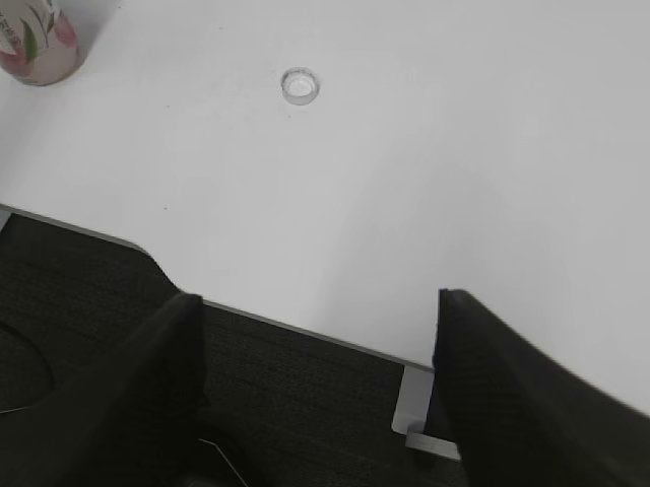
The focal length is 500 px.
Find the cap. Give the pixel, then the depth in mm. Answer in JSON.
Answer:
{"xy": [302, 85], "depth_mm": 412}

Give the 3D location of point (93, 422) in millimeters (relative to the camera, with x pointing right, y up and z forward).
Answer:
(-32, -27, 69)

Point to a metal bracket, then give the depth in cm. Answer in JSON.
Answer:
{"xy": [415, 414], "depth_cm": 93.3}

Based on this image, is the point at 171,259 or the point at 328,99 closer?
the point at 171,259

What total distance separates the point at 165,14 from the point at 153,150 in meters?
0.137

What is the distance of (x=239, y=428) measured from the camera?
0.982m

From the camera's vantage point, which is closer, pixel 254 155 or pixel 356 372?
pixel 254 155

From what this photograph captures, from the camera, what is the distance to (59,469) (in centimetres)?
5.8

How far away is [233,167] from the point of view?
15.04 inches

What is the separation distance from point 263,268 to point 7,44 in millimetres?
246

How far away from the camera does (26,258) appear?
1118 mm

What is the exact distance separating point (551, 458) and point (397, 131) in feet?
1.140

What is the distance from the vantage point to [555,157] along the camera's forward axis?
0.388 metres

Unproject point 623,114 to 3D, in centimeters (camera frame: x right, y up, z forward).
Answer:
(23.8, 8.9, 40.5)

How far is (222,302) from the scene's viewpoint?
0.342 m

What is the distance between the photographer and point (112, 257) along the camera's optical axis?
3.667 feet

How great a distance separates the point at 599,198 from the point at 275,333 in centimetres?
78.3

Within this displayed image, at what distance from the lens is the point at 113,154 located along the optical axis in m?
0.385

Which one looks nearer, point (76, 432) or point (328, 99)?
point (76, 432)
